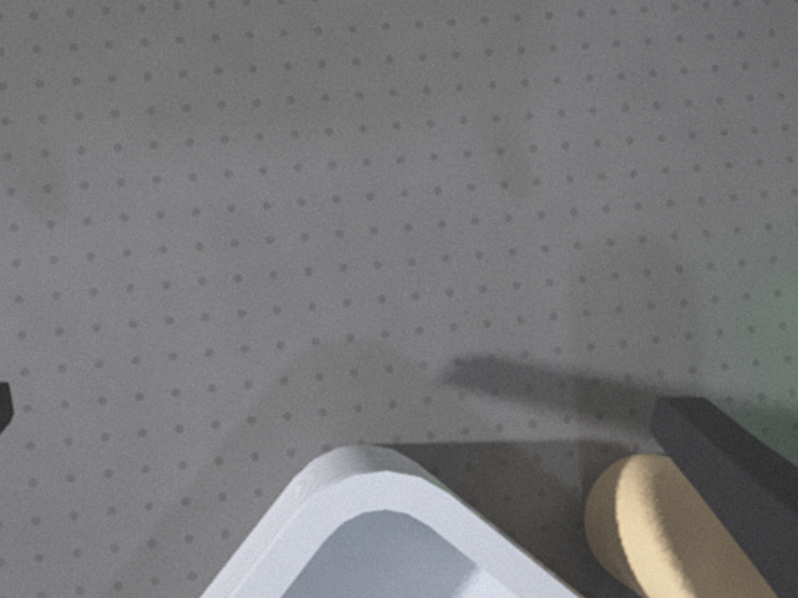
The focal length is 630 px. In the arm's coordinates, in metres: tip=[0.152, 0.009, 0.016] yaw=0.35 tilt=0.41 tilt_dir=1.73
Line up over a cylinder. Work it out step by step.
Cylinder: pixel (680, 555)
Going straight down, the gripper lands at: (312, 380)
Error right in the picture ≈ 0.067 m
Error up in the picture ≈ -0.028 m
Picture right, in the arm's axes = (cos(yaw), sin(yaw)) = (cos(0.35), sin(0.35)) = (0.939, 0.343)
Picture up, in the arm's axes = (-sin(yaw), cos(yaw)) = (-0.343, 0.939)
Move = error right × picture right + error up × picture up = 0.067 × (0.939, 0.343) + (-0.028) × (-0.343, 0.939) = (0.073, -0.003) m
New position = tip + move = (0.152, 0.009) + (0.073, -0.003) = (0.225, 0.006) m
Length of the move = √(0.073² + (-0.003)²) = 0.073 m
Already lined up (within 0.02 m)? 0.073 ≥ 0.02, so no
